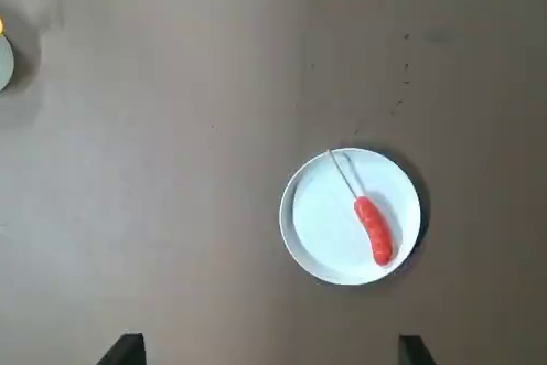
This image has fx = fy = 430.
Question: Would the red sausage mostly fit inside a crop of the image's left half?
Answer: no

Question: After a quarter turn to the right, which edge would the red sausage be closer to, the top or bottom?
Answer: bottom

